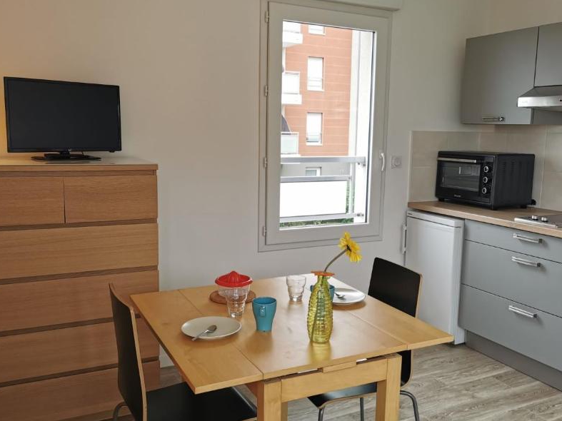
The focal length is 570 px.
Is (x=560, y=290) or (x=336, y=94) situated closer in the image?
(x=560, y=290)

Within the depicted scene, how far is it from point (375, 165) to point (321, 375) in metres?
2.49

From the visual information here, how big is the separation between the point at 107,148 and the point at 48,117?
12.6 inches

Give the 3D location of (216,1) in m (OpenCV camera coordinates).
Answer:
(-0.39, -1.26, 3.50)

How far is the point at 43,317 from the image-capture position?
9.21 ft

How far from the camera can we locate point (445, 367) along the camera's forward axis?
371 cm

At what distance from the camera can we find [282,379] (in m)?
1.88

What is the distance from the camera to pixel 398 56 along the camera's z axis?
417cm

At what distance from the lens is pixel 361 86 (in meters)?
4.07

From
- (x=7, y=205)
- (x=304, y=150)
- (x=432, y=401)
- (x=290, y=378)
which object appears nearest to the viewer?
(x=290, y=378)

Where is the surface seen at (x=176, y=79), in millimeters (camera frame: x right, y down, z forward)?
(-622, -779, 3458)

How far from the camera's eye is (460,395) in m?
3.31

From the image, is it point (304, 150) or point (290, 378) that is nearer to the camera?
point (290, 378)

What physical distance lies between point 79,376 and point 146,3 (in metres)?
2.07

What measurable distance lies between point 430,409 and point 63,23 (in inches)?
115

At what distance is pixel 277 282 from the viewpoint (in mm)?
2769

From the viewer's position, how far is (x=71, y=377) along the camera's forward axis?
9.51ft

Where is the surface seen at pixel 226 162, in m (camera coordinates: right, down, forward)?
(-0.34, -0.31, 3.67)

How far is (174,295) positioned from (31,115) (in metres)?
1.19

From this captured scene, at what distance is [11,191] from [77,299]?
0.60 meters

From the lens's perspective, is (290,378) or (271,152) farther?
(271,152)

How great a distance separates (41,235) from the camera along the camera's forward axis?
2.75 m

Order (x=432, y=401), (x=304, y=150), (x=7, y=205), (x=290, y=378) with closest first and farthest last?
1. (x=290, y=378)
2. (x=7, y=205)
3. (x=432, y=401)
4. (x=304, y=150)
